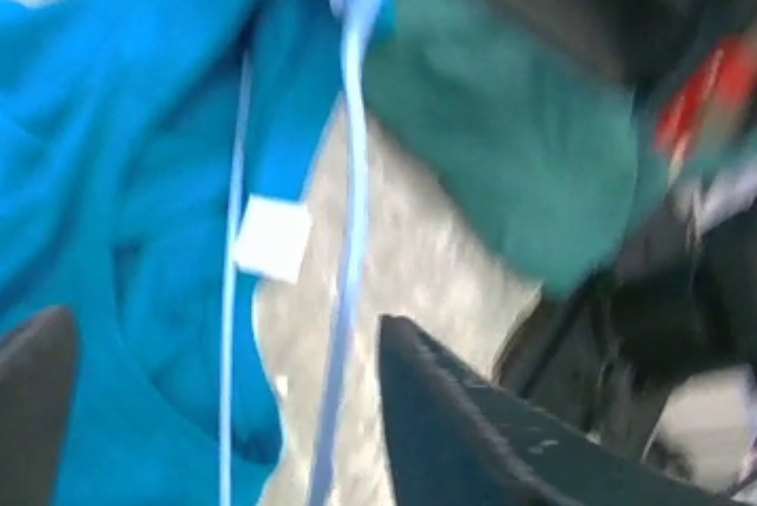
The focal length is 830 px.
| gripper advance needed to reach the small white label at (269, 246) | 0.121 m. |
